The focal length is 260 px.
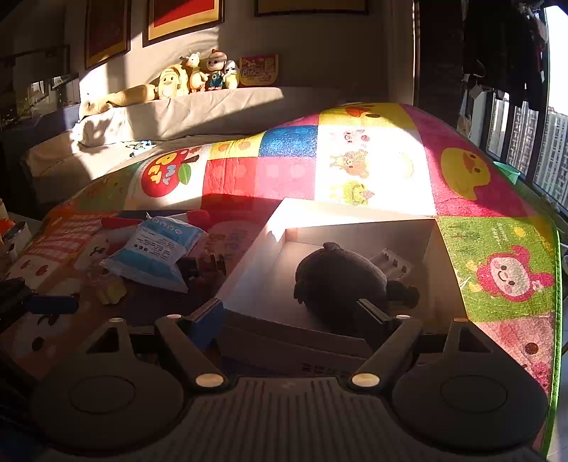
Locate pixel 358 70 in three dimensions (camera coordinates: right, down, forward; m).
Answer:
(0.399, -0.950, 1.238)

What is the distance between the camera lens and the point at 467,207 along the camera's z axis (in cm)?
36.5

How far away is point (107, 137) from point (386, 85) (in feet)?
6.548

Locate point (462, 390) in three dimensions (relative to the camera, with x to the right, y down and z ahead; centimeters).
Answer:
(4.2, 3.6, 4.5)

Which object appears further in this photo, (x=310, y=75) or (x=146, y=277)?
(x=310, y=75)

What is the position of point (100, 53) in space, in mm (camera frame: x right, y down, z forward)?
(-1661, -1655, 1461)

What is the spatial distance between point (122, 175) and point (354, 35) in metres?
1.412

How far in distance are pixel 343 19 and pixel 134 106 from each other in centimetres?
149.3

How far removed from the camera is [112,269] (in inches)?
9.22

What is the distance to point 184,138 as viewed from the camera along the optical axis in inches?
54.91

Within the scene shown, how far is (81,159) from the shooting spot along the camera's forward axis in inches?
49.34

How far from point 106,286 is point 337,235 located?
0.999 feet

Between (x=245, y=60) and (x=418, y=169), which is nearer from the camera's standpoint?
(x=418, y=169)

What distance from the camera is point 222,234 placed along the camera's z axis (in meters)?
0.388

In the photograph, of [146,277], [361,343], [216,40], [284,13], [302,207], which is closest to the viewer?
[361,343]

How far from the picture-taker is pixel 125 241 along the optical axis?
1.122ft

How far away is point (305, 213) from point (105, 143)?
2072mm

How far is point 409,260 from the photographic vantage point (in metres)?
0.319

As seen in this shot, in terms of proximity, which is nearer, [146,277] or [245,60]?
[146,277]

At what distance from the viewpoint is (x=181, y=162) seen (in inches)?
18.60

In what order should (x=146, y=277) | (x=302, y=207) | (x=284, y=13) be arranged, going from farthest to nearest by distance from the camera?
(x=284, y=13) → (x=302, y=207) → (x=146, y=277)

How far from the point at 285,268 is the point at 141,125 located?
1791 millimetres

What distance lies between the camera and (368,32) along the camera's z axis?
3.641 feet
